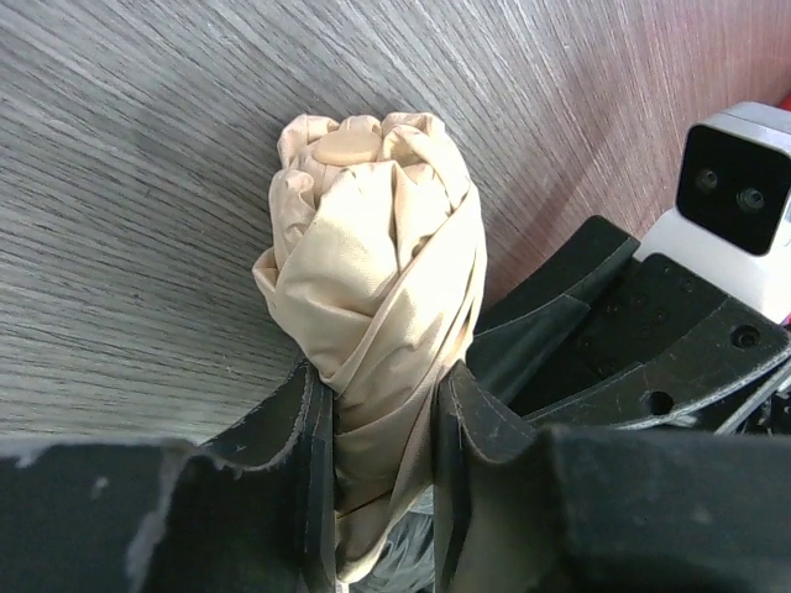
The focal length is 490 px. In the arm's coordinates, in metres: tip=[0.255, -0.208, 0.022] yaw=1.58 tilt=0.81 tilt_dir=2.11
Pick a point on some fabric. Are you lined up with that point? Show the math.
Fabric: at (372, 272)
Where the gripper would land if lowered vertically: (344, 331)
Offset right in the picture ≈ -0.021 m (measured parallel to the ground, though from here the point appears right of the landing spot)
Offset up in the picture ≈ 0.042 m
Picture right, in the arm's axes = (cos(yaw), sin(yaw)) = (cos(1.58), sin(1.58)) = (-0.009, 1.000)
Picture up, in the arm's axes = (-sin(yaw), cos(yaw)) = (-1.000, -0.009)
Move = offset right * picture right + offset up * picture up = -0.021 * (-0.009, 1.000) + 0.042 * (-1.000, -0.009) = (-0.042, -0.021) m
Goal = tip + move = (0.255, -0.208) + (-0.042, -0.021) = (0.213, -0.229) m
Length of the move = sqrt((-0.042)^2 + (-0.021)^2) = 0.047 m
Lined up (within 0.02 m)? 0.047 >= 0.02, so no
